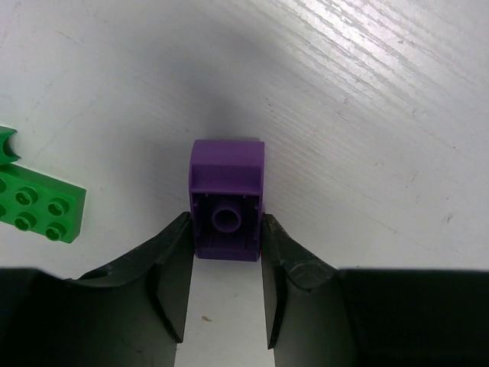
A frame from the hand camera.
**Question:** In a straight line, how far is the small yellow-green studded plastic brick @ (x=41, y=204) from the fingertips in inches? Just the number.
**Answer:** 3.8

**Question:** Can you tell me the distance from the gripper's fingers to the purple plastic brick @ (x=226, y=167) in inches? Just the number.
**Answer:** 1.4

